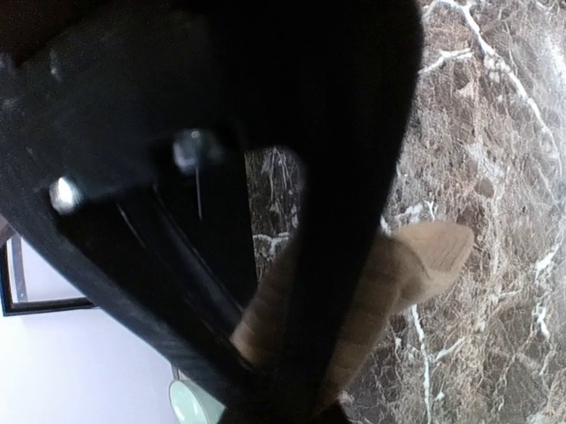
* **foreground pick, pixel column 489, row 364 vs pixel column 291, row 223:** Pixel column 489, row 364.
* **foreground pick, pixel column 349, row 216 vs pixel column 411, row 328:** Pixel column 349, row 216.
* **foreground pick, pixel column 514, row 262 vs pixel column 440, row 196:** Pixel column 514, row 262.
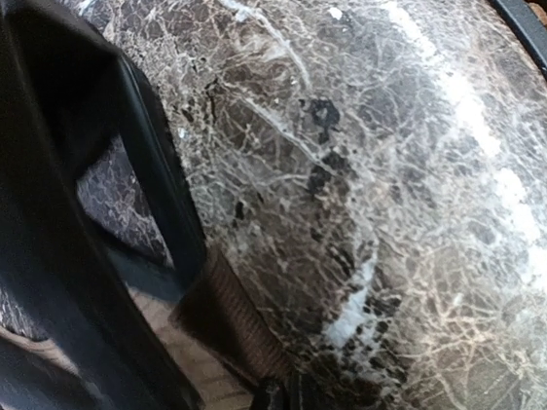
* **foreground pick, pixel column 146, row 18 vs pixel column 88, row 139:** Pixel column 88, row 139.
